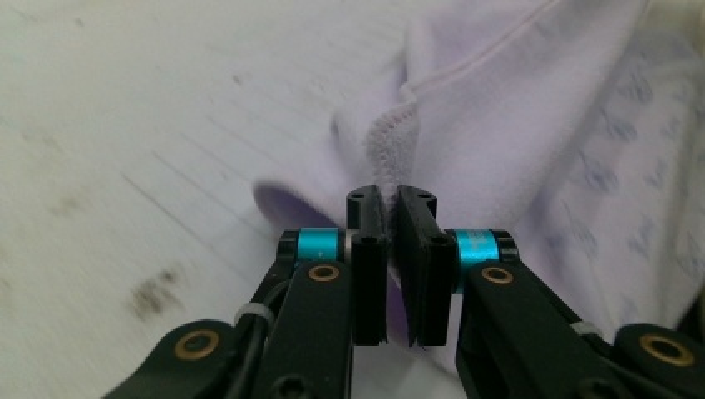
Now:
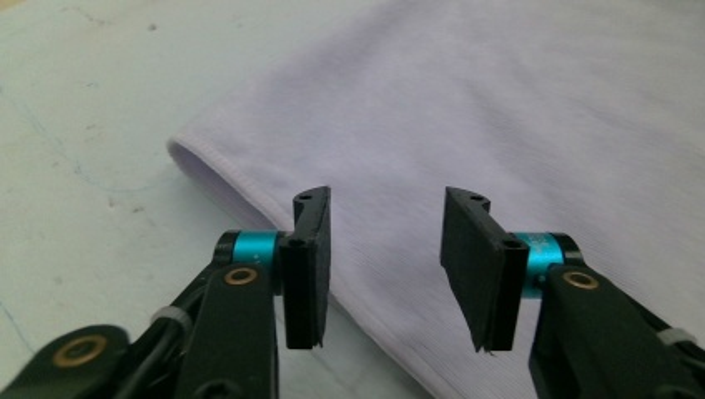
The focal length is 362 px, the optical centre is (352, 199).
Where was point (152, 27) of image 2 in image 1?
[79, 22]
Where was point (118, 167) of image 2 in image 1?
[35, 113]
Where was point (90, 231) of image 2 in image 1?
[3, 156]
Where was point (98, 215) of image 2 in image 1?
[12, 145]
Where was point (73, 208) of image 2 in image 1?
out of view
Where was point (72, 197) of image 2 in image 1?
out of view
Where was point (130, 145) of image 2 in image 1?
[48, 99]
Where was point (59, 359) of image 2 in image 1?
on the gripper
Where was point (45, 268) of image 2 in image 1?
out of view
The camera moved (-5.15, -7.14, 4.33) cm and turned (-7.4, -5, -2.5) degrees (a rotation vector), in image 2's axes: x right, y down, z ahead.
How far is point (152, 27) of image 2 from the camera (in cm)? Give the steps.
In image 1: (79, 22)
Lens distortion: small
Without the rotation = (79, 22) rotated by (7.4, 5, 2.5) degrees = (117, -39)
Shift in y = -39 − 27 = -66 px
Pixels from centre = -39 − 199 = -238 px
Depth = (focal length × move down − pixels from centre × move ahead) ÷ shift = (362 × (-7.14) − (-238) × 4.33) ÷ (-66) = (-2584.68 − (-1030.54)) ÷ (-66) = -1554.14 ÷ (-66) = 23.5 cm
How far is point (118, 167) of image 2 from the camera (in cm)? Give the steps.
In image 1: (35, 113)
Lens distortion: small
Without the rotation = (35, 113) rotated by (7.4, 5, 2.5) degrees = (81, 57)
Shift in y = 57 − 167 = -110 px
Pixels from centre = 57 − 199 = -142 px
Depth = (focal length × move down − pixels from centre × move ahead) ÷ shift = (362 × (-7.14) − (-142) × 4.33) ÷ (-110) = (-2584.68 − (-614.86)) ÷ (-110) = -1969.82 ÷ (-110) = 17.9 cm
